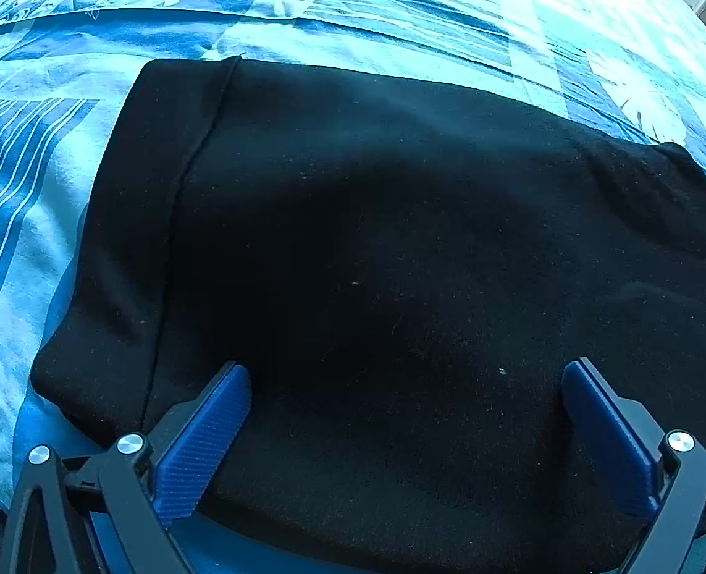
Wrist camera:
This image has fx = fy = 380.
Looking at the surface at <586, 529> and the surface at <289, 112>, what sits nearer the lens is the surface at <586, 529>.
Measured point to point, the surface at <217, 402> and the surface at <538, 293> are 4.0in apart.
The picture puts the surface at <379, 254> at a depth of 4.2in.
